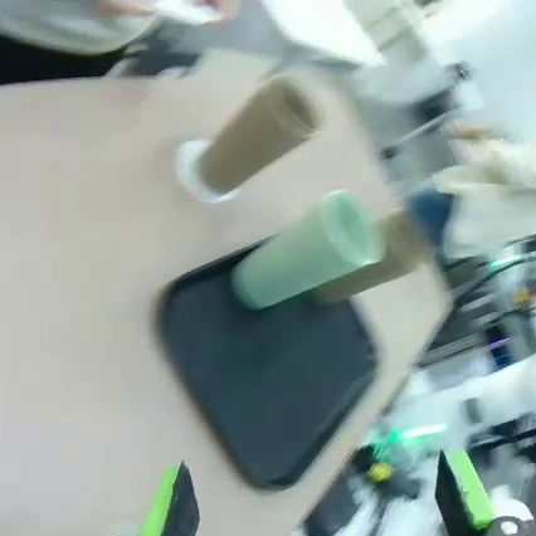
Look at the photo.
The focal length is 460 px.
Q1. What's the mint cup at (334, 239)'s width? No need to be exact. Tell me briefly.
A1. Something like 7 centimeters.

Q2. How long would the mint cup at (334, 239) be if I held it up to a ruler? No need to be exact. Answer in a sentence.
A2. It's about 18 centimeters long.

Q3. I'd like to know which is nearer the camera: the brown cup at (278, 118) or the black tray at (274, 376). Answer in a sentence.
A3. The brown cup is in front.

